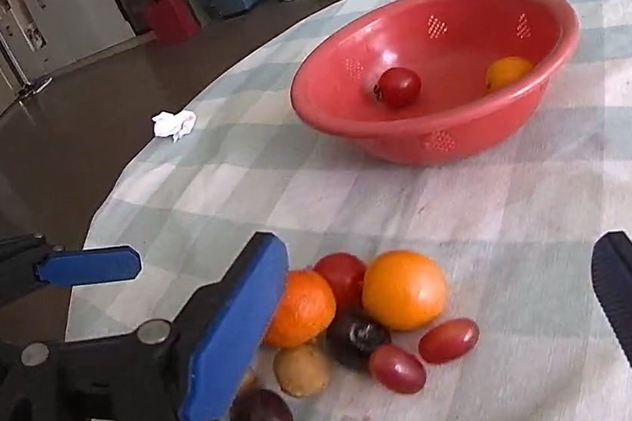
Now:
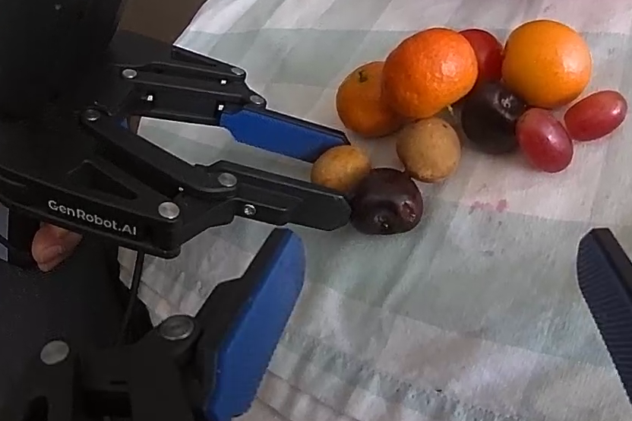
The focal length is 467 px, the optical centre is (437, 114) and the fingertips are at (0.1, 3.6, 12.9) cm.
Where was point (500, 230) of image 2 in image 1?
out of view
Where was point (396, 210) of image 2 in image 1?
out of view
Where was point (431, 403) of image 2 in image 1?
out of view
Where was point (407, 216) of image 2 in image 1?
out of view
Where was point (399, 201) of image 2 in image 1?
out of view
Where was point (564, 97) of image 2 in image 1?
[421, 322]
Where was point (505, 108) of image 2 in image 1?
[362, 339]
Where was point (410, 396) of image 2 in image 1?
out of view
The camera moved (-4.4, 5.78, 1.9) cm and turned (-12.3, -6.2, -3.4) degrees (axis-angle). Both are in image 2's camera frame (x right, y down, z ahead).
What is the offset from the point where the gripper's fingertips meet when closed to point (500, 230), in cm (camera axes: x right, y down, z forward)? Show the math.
Same point in image 1: out of view, so can't triangulate
Estimated depth ≈ 17.3 cm
Right of the camera = (x − centre x) × depth / focal length = (500 − 437) × 17.3 / 467 = 2.3 cm
Down from the camera = (y − centre y) × depth / focal length = (230 − 114) × 17.3 / 467 = 4.3 cm
Offset = (right, down, depth) − fingertips = (2.3, 4.3, 17.3) − (0.1, 3.6, 12.9) = (2.2, 0.7, 4.4) cm
Between the fingers? no
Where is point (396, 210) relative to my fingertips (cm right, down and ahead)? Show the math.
Same point in image 1: out of view, so can't triangulate
Estimated depth ≈ 17.4 cm
Right of the camera = (x − centre x) × depth / focal length = (396 − 437) × 17.4 / 467 = -1.5 cm
Down from the camera = (y − centre y) × depth / focal length = (210 − 114) × 17.4 / 467 = 3.6 cm
Offset = (right, down, depth) − fingertips = (-1.5, 3.6, 17.4) − (0.1, 3.6, 12.9) = (-1.6, 0.0, 4.5) cm
Between the fingers? no
